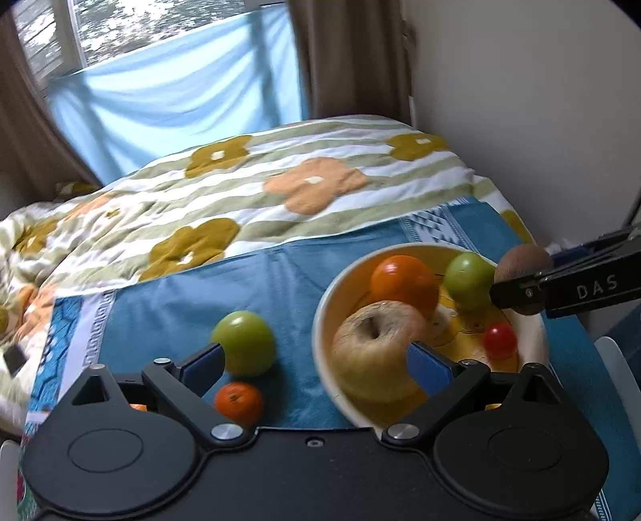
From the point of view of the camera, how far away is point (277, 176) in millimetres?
873

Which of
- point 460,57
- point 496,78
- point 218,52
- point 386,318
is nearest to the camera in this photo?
point 386,318

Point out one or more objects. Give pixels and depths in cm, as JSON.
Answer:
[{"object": "tangerine", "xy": [239, 402], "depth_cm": 20.8}, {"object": "loose green fruit", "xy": [246, 342], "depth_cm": 22.9}, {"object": "small red tomato", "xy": [498, 340], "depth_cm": 21.1}, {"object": "blue cloth", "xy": [280, 276], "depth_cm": 33.0}, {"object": "pale apple", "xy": [372, 348], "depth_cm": 18.8}, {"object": "brown kiwi", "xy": [521, 262], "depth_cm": 17.3}]

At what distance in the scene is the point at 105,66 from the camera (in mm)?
917

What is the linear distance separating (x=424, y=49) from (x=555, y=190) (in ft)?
2.725

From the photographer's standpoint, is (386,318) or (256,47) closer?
(386,318)

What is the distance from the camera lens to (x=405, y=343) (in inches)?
7.17

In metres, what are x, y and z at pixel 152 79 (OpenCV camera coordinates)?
(-0.804, -0.978, 1.074)

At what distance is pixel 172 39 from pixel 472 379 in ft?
5.375

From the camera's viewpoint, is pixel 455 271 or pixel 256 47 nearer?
pixel 455 271

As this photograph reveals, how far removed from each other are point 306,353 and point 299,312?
4.8 cm

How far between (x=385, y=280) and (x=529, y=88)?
85.3 centimetres

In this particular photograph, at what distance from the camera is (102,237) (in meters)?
0.818

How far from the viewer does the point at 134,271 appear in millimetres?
697

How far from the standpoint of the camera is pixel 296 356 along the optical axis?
0.854 feet

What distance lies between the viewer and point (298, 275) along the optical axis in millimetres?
329

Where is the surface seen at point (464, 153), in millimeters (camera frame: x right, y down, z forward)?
(595, -499, 1020)

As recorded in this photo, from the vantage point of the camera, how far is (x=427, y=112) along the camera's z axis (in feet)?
3.782
